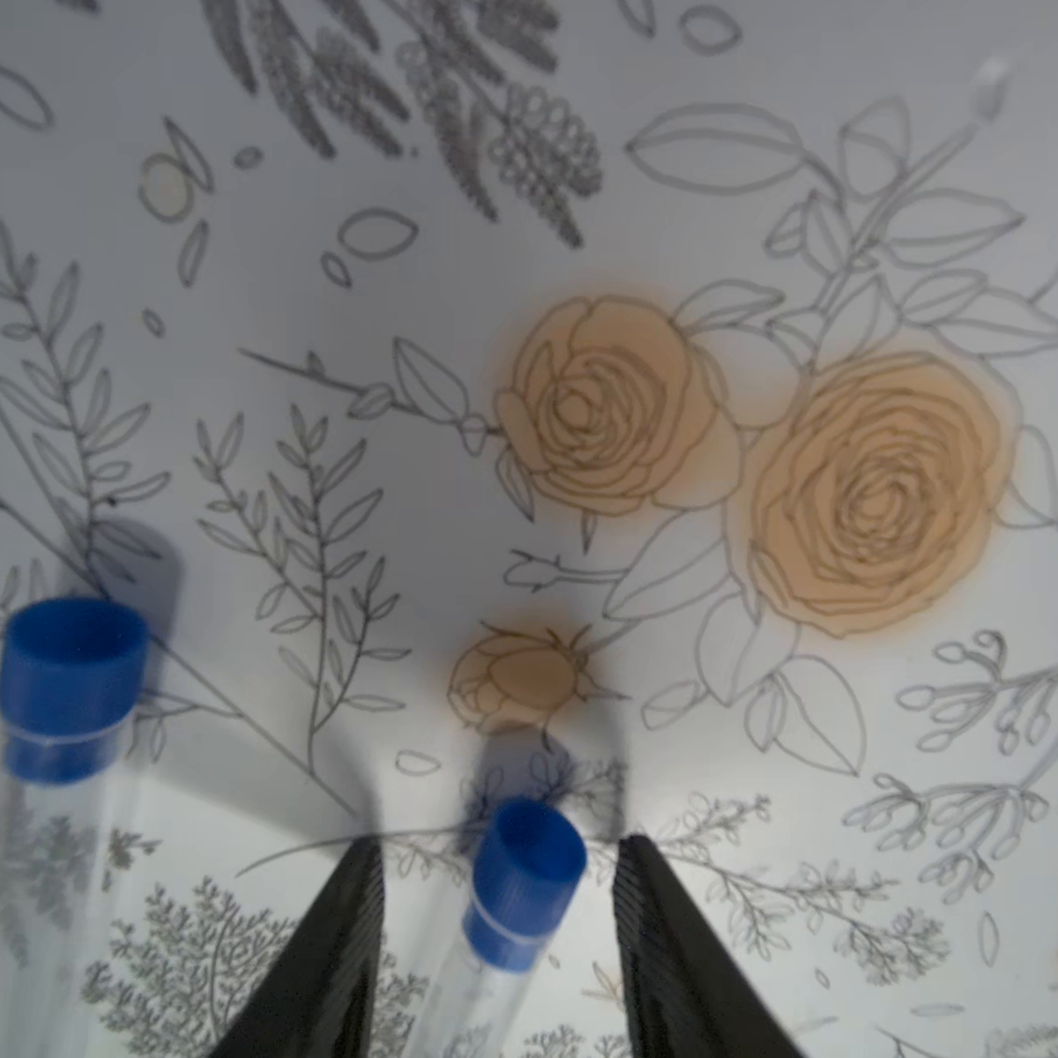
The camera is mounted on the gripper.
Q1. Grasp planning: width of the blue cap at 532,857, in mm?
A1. That'd be about 14 millimeters.

